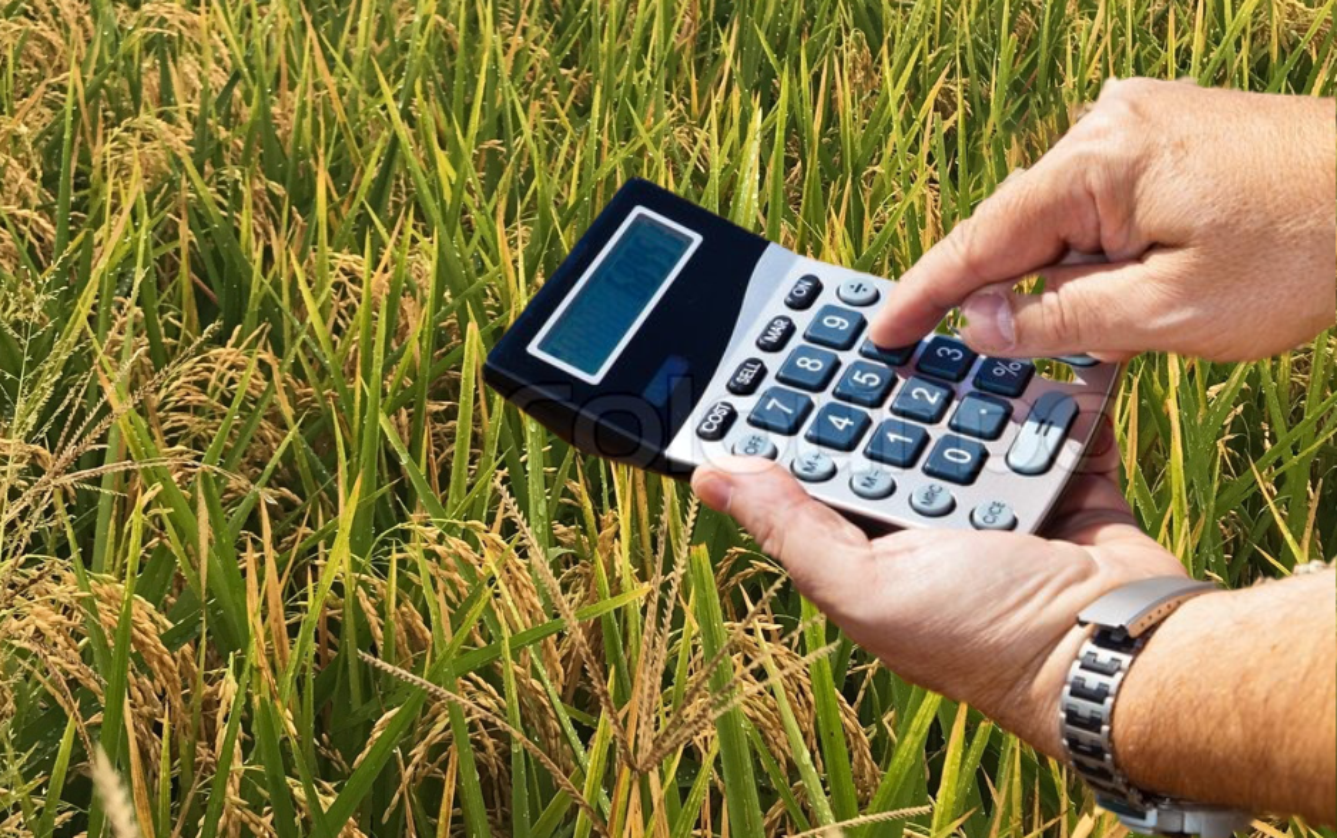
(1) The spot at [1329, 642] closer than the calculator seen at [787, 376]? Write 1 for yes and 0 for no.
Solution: 1
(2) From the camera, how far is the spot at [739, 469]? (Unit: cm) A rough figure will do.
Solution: 68
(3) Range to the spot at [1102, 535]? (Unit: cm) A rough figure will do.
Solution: 68
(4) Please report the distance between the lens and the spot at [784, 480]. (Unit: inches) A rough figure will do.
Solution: 27
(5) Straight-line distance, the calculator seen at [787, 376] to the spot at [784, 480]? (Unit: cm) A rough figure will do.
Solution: 6
